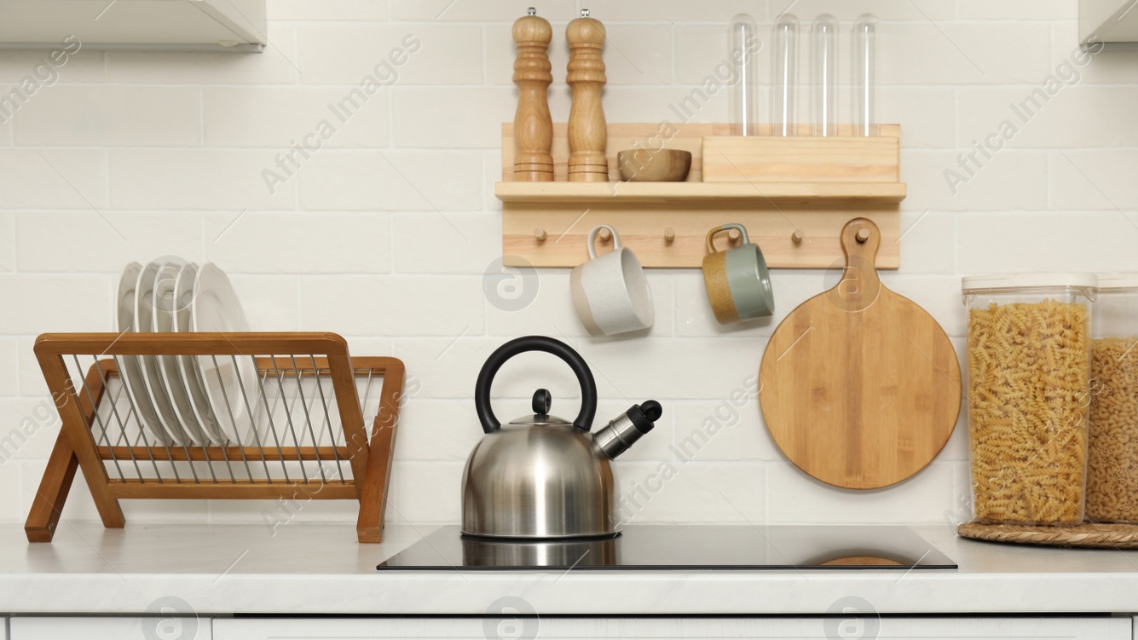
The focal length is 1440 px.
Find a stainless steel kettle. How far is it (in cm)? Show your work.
Pixel: (545, 458)
Edges: (511, 538), (586, 366)
Size in pixels = sqrt((586 - 511)^2 + (538 - 366)^2) = 188 px
Real size: about 20.6 cm
Distance from the camera = focal length * real size / size in pixels = 1440 * 20.6 / 188 = 157.8 cm
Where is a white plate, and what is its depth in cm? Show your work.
Pixel: (150, 360)
Edges: (145, 265), (170, 443)
Size in pixels = sqrt((170 - 145)^2 + (443 - 265)^2) = 180 px
Real size: about 20.2 cm
Distance from the camera = focal length * real size / size in pixels = 1440 * 20.2 / 180 = 161.6 cm
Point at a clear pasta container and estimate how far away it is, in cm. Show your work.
Pixel: (1027, 395)
Edges: (1027, 275), (1027, 521)
Size in pixels = 521 - 275 = 246 px
Real size: about 27.2 cm
Distance from the camera = focal length * real size / size in pixels = 1440 * 27.2 / 246 = 159.2 cm
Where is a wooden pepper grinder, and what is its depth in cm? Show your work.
Pixel: (586, 100)
Edges: (586, 9), (588, 181)
Size in pixels = sqrt((588 - 586)^2 + (181 - 9)^2) = 172 px
Real size: about 20.6 cm
Distance from the camera = focal length * real size / size in pixels = 1440 * 20.6 / 172 = 172.5 cm
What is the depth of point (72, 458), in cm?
169.8
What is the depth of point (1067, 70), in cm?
178.2
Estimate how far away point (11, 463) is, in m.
1.806
